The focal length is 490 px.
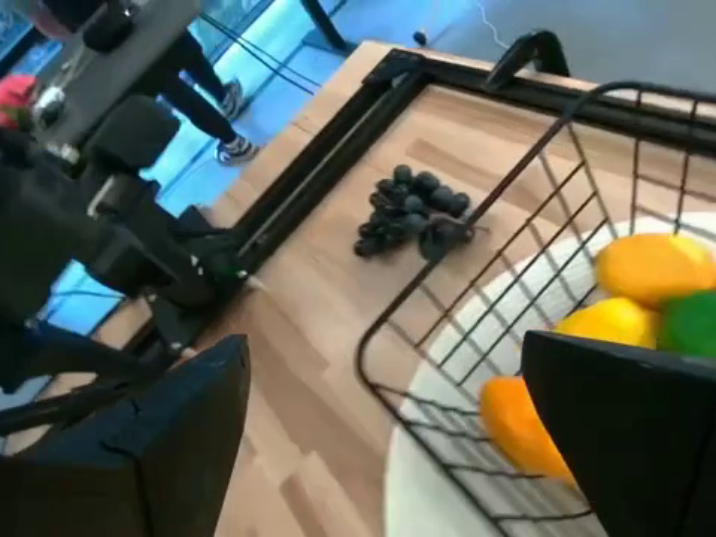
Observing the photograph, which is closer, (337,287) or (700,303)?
(700,303)

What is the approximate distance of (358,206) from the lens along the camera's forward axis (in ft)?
1.747

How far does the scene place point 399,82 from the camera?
0.586 m

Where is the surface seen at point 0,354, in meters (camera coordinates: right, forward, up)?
(-0.168, 0.221, -0.040)

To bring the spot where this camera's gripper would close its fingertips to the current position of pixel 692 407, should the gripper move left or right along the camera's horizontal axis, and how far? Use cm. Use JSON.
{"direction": "right", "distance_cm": 3.9}

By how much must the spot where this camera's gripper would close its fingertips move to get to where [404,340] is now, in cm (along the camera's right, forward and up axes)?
(3.2, 30.2, -4.3)

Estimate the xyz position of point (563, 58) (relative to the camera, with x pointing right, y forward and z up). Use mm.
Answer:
(204, 485, 209)

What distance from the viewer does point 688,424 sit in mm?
66

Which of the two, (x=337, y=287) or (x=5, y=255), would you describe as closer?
(x=5, y=255)

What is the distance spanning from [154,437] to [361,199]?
485 mm

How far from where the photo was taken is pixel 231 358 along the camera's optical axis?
0.091 metres

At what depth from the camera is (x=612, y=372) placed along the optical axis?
0.269ft

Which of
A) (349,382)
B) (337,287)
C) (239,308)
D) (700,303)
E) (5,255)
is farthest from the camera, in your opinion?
(239,308)

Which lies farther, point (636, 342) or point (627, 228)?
point (627, 228)

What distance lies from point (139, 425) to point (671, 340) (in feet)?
0.929

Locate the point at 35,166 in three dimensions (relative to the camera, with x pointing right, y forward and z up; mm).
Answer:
(-149, 218, 47)

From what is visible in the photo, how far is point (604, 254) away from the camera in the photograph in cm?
32.0

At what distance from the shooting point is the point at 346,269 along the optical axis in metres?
0.491

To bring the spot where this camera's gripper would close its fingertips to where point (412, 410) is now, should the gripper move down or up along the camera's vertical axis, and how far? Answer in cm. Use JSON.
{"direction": "down", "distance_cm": 9.1}

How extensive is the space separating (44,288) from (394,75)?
0.484 m

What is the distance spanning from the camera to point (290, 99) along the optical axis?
2.638 meters

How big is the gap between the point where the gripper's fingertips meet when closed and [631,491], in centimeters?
5.1

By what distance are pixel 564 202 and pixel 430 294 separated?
0.437 ft

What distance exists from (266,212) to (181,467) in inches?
21.14

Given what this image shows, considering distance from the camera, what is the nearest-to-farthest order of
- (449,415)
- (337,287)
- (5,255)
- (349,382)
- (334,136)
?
(5,255) < (449,415) < (349,382) < (337,287) < (334,136)

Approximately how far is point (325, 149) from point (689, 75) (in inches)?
54.10

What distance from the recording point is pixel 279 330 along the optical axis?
0.494 m
